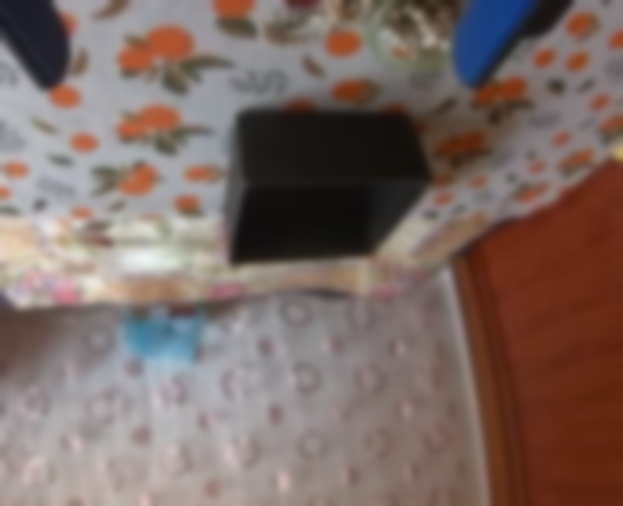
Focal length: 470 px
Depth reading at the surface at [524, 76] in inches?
11.8
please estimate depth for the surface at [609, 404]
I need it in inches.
36.6
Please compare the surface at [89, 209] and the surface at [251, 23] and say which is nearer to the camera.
surface at [251, 23]
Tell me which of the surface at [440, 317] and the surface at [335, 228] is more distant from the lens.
surface at [440, 317]
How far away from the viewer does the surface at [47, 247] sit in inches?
40.9
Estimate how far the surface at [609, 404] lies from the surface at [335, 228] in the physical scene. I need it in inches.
38.0
